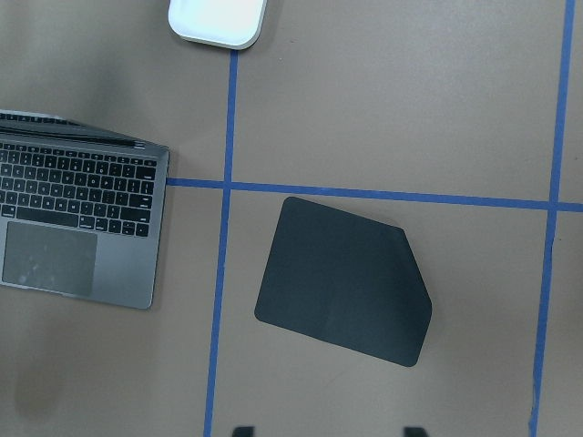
how far away is the surface at x=208, y=51 from the surface at x=567, y=130
Give it in cm. Reply in plain English. Approximately 44.8 cm.
What is the distance between the camera and the surface at x=567, y=130 in cm? Reply in plain English. Close to 48.5 cm.
What's the distance from my viewpoint to the surface at x=501, y=54 in cm? Reply in plain English. It's 49.5 cm away.
What's the depth to the surface at x=196, y=208 in cm? Reply in plain English. The surface at x=196, y=208 sits about 55.1 cm away.
